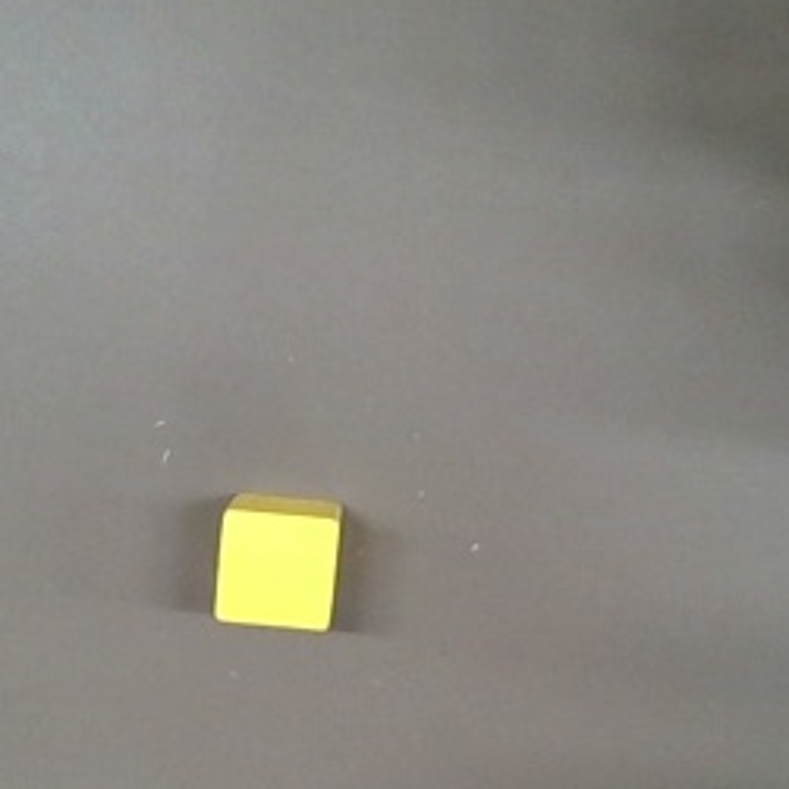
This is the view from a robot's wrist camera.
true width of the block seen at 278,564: 5 centimeters
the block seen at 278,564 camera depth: 52 centimeters
